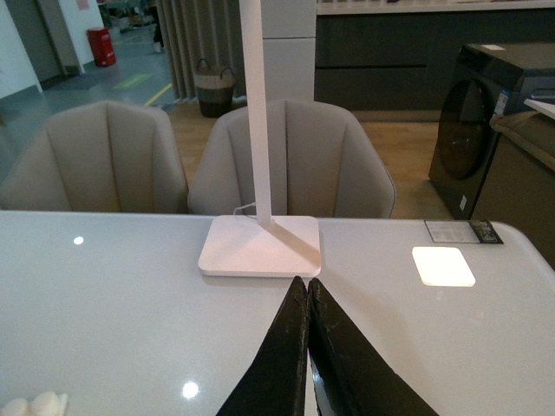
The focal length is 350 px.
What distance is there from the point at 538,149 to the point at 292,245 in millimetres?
1163

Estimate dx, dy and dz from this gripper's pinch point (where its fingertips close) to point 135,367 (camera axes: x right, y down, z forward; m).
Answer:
(-0.204, 0.194, 0.375)

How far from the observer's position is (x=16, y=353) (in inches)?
19.47

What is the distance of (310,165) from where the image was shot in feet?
3.065

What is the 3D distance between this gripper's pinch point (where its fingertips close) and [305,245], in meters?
0.563

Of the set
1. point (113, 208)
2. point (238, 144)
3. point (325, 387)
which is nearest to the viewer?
point (325, 387)

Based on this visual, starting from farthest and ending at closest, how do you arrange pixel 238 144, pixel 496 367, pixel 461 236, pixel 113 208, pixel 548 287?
1. pixel 113 208
2. pixel 238 144
3. pixel 461 236
4. pixel 548 287
5. pixel 496 367

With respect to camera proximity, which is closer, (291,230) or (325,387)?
(325,387)

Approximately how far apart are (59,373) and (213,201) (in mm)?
480

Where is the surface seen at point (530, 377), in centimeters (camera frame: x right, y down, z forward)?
(33.9, 22.2, 45.9)

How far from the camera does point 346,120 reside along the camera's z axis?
2.881 ft

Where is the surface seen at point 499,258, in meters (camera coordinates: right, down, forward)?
(0.420, 0.088, 0.646)

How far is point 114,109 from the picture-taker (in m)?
0.927

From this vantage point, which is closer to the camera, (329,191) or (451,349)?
(451,349)

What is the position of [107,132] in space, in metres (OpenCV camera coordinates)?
(-0.466, -0.219, 0.938)

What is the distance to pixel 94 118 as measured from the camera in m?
0.930

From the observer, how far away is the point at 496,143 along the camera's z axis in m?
1.589

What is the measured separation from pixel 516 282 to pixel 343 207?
43.2cm

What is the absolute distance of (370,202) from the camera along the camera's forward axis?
0.873 metres

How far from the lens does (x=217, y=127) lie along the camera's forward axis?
904 mm

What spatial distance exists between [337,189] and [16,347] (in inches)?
29.15

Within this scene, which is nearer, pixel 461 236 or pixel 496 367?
pixel 496 367

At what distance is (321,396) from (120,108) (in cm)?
99.8

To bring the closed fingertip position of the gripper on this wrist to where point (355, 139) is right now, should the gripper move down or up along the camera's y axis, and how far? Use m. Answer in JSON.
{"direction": "up", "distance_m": 0.205}

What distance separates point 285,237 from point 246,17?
0.385 metres

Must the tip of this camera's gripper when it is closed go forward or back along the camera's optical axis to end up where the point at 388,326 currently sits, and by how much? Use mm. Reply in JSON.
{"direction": "forward", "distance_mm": 429}

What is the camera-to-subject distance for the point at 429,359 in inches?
18.99
